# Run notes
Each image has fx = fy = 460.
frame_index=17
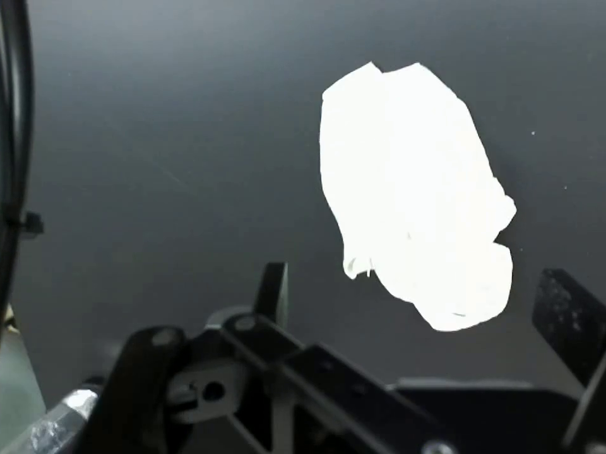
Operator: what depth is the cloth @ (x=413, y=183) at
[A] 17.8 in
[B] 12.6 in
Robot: A
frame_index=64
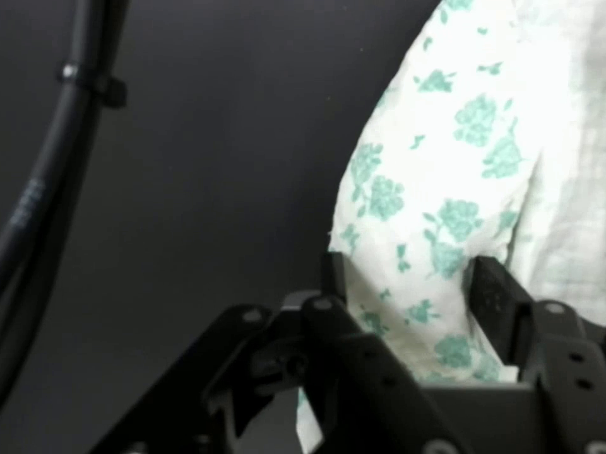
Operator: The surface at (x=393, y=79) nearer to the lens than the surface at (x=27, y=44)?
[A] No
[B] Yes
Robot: B
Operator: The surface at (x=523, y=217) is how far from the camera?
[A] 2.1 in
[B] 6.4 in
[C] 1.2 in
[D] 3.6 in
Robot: B
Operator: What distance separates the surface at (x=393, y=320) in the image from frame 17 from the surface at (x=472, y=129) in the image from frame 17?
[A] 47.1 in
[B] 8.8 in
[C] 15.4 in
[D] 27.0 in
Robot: B
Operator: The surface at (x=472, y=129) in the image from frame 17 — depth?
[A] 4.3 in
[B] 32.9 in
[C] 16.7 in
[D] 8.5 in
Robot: C
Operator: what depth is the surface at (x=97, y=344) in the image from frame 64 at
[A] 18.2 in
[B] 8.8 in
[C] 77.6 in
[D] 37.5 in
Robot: B
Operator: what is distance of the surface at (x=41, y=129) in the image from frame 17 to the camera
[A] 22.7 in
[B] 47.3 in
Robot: A
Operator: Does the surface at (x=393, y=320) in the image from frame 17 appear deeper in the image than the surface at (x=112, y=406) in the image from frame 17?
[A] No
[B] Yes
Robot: B
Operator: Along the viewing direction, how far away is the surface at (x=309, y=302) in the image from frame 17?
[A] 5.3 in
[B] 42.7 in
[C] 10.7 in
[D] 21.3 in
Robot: D
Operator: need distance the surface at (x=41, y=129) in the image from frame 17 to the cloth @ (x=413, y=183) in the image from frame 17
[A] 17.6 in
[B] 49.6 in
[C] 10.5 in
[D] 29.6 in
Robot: A
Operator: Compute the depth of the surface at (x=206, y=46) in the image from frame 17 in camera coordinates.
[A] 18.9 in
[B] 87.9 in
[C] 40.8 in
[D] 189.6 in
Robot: A
